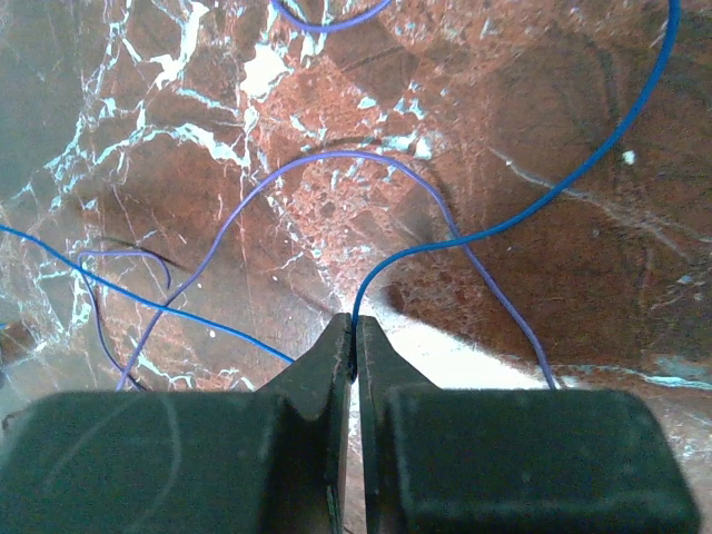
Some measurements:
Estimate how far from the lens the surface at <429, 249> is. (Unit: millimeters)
146

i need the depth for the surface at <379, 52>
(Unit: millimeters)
137

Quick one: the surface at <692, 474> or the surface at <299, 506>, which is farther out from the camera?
surface at <692, 474>

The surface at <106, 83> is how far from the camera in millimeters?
205

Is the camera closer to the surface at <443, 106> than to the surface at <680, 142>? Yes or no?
No.

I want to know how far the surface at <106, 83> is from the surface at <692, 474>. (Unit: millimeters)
273

